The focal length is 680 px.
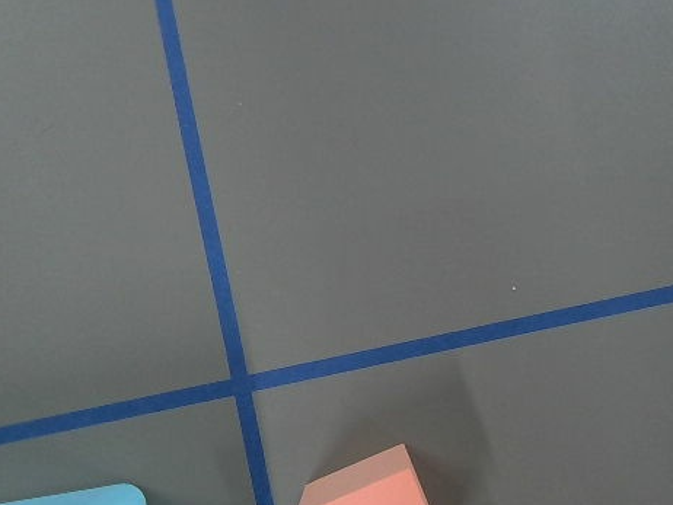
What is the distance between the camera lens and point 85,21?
0.412 m

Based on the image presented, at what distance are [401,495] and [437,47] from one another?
25.7 centimetres

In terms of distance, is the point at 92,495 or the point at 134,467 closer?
the point at 92,495

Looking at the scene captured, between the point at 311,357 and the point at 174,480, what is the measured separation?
0.348 feet

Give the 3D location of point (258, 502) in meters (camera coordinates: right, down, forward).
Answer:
(-0.045, 0.146, 0.393)

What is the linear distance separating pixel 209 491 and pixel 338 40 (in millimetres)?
276

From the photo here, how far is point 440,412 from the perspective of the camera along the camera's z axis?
15.45 inches

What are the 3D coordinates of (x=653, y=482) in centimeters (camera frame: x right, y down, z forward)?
(18.7, 13.6, 38.5)

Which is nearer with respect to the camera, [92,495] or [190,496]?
[92,495]

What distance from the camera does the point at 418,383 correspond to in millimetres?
394

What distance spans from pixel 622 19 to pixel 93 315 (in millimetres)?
361

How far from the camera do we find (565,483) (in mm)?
387

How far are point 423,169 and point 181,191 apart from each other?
14.3cm

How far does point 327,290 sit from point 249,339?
0.053 meters

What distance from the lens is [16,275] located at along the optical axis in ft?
1.327

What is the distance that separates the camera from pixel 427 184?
0.401m

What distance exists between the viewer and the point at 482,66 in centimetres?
40.4

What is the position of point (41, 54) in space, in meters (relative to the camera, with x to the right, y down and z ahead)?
(-0.172, -0.116, 0.411)

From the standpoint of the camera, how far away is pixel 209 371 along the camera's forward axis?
1.306 feet

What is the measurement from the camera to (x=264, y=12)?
0.409 m
